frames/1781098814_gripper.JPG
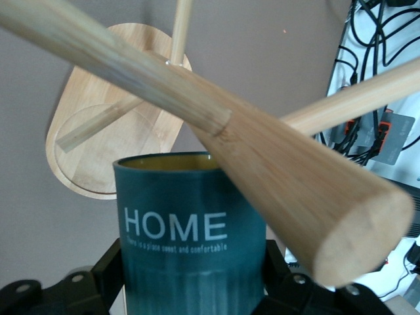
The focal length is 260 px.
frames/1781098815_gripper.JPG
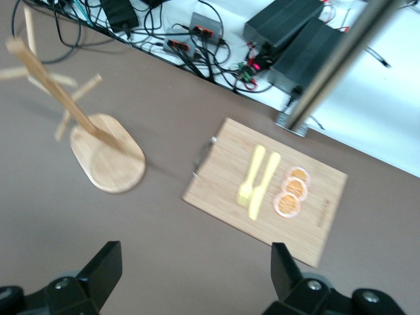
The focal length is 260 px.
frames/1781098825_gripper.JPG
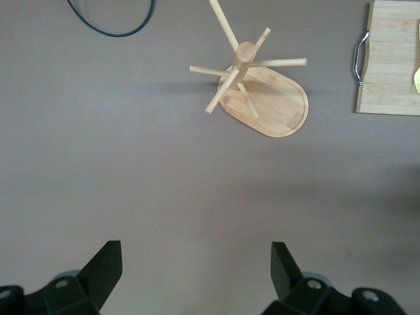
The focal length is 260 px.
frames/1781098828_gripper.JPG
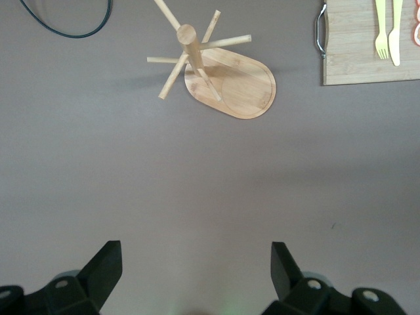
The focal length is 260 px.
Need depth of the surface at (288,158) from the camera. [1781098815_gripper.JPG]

Around 627 millimetres.

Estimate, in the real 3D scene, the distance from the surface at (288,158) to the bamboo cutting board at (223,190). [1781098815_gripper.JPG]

That's roughly 181 millimetres.

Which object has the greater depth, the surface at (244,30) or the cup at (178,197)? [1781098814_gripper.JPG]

The more distant is the surface at (244,30).

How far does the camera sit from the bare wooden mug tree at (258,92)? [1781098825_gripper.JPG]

About 588 millimetres from the camera.

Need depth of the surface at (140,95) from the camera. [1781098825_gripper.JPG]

It's 605 millimetres away.

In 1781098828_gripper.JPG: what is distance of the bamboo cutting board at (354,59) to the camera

Depth: 577 millimetres.

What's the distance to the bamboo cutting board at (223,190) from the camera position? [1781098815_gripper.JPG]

About 593 millimetres from the camera.

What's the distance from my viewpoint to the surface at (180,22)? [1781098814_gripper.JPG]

Roughly 156 millimetres.

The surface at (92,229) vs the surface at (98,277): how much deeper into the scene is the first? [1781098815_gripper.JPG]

The gap is 444 millimetres.

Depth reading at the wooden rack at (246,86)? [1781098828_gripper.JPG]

That's 597 millimetres.

